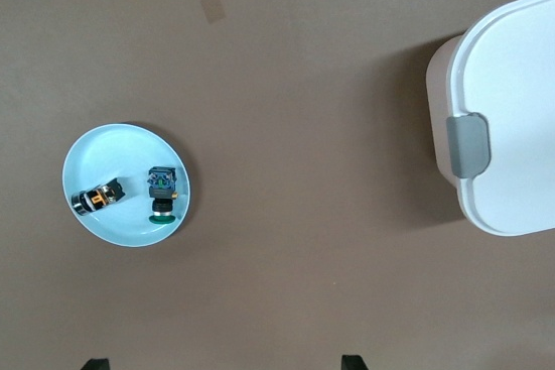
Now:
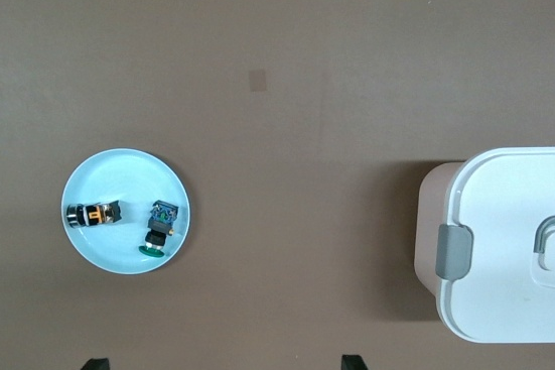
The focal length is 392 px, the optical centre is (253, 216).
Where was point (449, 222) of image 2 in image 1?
[456, 113]
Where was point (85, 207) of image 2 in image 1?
[86, 193]
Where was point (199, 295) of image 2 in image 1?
[223, 248]
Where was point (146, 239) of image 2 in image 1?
[153, 208]
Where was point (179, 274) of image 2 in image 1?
[197, 232]
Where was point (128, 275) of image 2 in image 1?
[148, 246]
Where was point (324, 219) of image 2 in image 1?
[327, 139]
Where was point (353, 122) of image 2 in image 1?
[331, 22]
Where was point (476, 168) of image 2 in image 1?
[478, 39]
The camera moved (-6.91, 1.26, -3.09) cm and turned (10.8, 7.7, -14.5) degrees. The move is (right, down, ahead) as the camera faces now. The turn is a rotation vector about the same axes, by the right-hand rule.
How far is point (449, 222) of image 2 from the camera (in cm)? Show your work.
Match in image 1: (456, 113)
Lens distortion: small
Without the rotation = (456, 113) rotated by (-10.8, -7.7, 14.5) degrees = (399, 235)
Parallax in x = 399 - 449 = -50 px
Pixels from centre = 399 - 253 = 146 px
Depth = (focal length · move right - pixels from centre · move ahead) / parallax = (392 · (-6.91) - 146 · (-3.09)) / (-50) = (-2708.72 - (-451.14)) / (-50) = -2257.58 / (-50) = 45.2 cm
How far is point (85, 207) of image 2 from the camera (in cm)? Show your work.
Match in image 1: (86, 193)
Lens distortion: small
Without the rotation = (86, 193) rotated by (-10.8, -7.7, 14.5) degrees = (23, 216)
Parallax in x = 23 - 85 = -62 px
Pixels from centre = 23 - 253 = -230 px
Depth = (focal length · move right - pixels from centre · move ahead) / parallax = (392 · (-6.91) - (-230) · (-3.09)) / (-62) = (-2708.72 - 710.7) / (-62) = -3419.42 / (-62) = 55.2 cm
